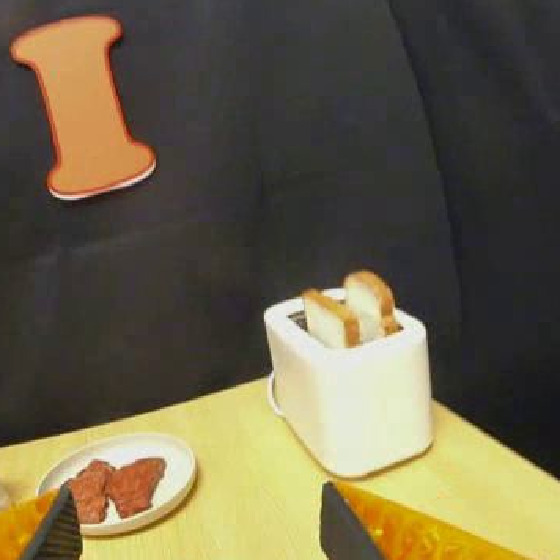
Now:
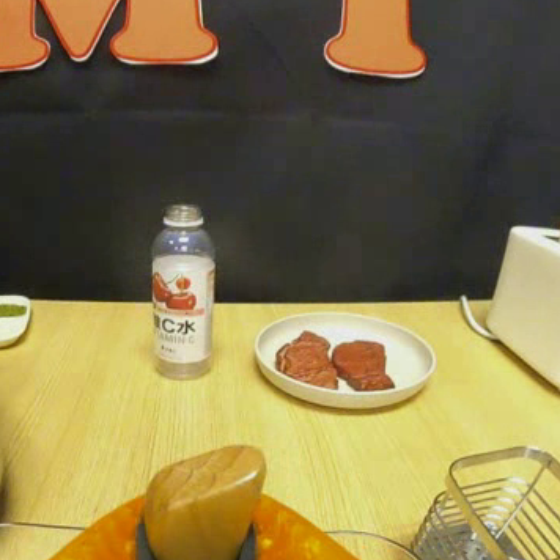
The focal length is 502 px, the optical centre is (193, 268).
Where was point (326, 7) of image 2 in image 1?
[37, 138]
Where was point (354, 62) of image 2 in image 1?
[80, 186]
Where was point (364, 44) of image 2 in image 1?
[84, 164]
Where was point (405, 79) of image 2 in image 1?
[137, 183]
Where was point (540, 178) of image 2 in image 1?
[324, 219]
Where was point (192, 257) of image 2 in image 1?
out of view
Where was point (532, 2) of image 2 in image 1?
[256, 39]
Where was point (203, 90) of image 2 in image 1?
out of view
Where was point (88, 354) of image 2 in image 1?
out of view
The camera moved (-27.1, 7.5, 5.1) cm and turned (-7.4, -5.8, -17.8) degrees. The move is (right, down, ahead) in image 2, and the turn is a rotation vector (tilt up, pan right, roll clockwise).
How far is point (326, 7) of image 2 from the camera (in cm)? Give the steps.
Same point in image 1: (37, 138)
Lens distortion: too large to triangulate
Estimated depth ≈ 62.2 cm
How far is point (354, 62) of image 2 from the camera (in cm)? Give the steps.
Same point in image 1: (80, 186)
Lens distortion: too large to triangulate
Estimated depth ≈ 65.0 cm
